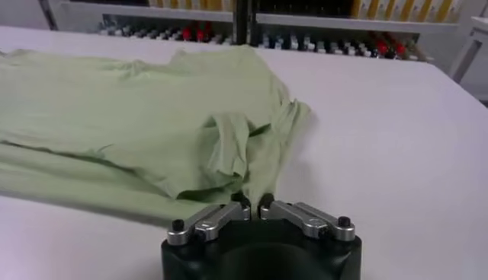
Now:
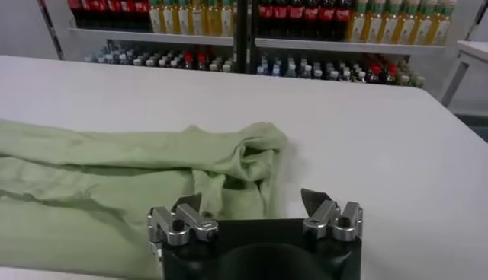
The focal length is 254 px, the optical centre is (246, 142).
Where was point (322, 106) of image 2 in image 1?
[322, 81]
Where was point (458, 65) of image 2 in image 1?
[470, 44]
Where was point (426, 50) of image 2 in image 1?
[437, 28]
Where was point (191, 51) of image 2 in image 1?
[189, 28]
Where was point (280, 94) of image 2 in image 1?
[277, 69]
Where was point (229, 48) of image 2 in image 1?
[228, 25]
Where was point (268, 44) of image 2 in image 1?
[269, 20]
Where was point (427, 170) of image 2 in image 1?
[431, 150]
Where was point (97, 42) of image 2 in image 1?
[92, 17]
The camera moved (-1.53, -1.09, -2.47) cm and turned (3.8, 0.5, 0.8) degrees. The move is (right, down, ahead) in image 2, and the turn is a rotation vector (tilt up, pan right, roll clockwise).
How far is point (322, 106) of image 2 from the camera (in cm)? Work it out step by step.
Same point in image 1: (322, 81)
Lens distortion: small
Corrected for the turn = (322, 81) rotated by (-3.8, -0.5, -0.8) degrees = (318, 98)
Disparity in y = 98 - 106 = -8 px, too small to triangulate
Estimated depth ~ 49.6 cm
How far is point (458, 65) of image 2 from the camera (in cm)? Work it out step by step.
Same point in image 1: (470, 44)
Lens distortion: small
Corrected for the turn = (470, 44) rotated by (-3.8, -0.5, -0.8) degrees = (460, 61)
Disparity in y = 61 - 65 = -4 px, too small to triangulate
Estimated depth ~ 102.8 cm
